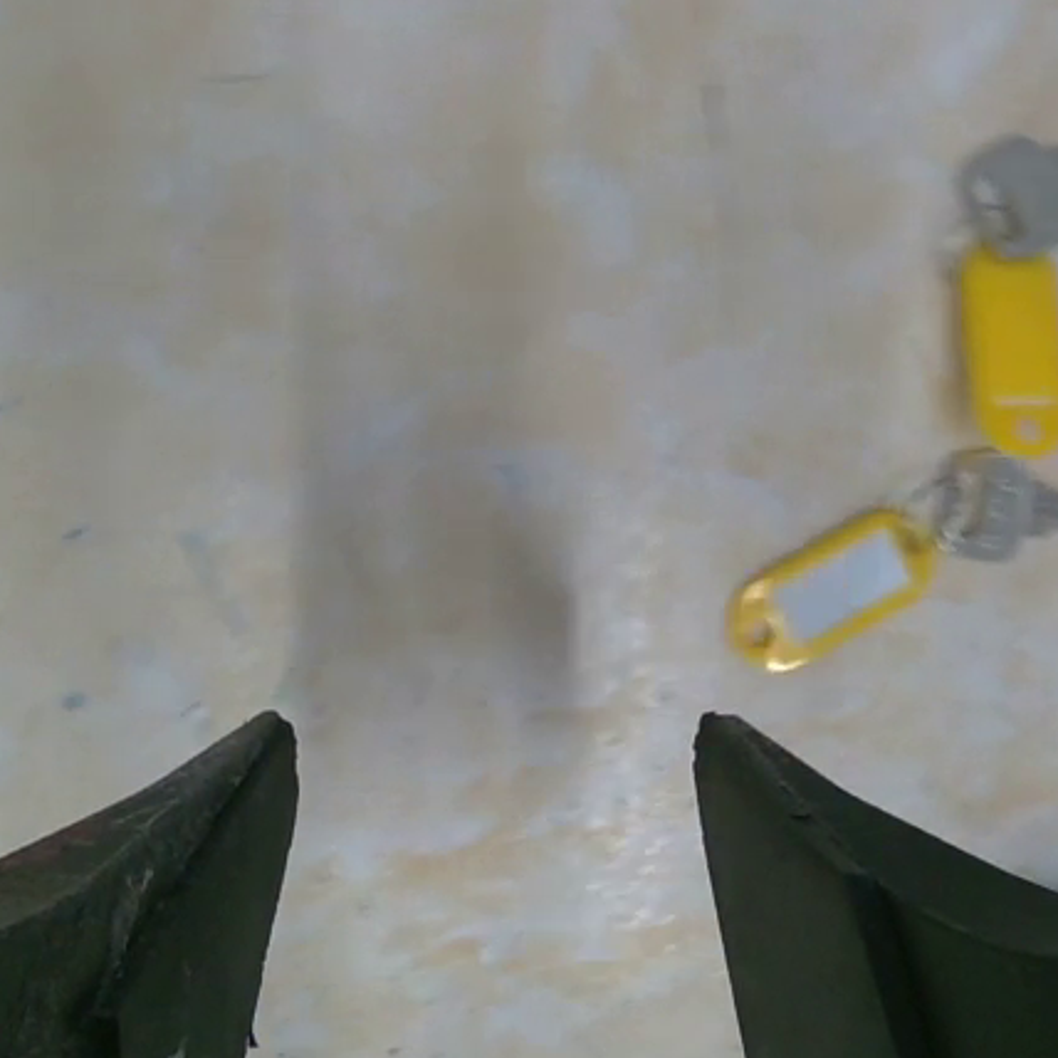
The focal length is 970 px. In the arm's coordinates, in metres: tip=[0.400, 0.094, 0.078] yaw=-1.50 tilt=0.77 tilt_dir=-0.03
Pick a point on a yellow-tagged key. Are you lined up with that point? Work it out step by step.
Yellow-tagged key: pixel (859, 574)
Going straight down, the gripper lands at: (479, 659)
Error right in the image ≈ 0.085 m
Error up in the image ≈ 0.018 m
Image right, in the arm's axes = (cos(yaw), sin(yaw)) = (cos(-1.50), sin(-1.50)) = (0.071, -0.997)
Image up, in the arm's axes = (-sin(yaw), cos(yaw)) = (0.997, 0.071)
Move = error right · image right + error up · image up = 0.085 · (0.071, -0.997) + 0.018 · (0.997, 0.071) = (0.024, -0.083) m
New position = tip + move = (0.400, 0.094) + (0.024, -0.083) = (0.424, 0.011) m
Length of the move = √(0.024² + (-0.083)²) = 0.086 m
Lined up (within 0.02 m)? 0.086 ≥ 0.02, so no
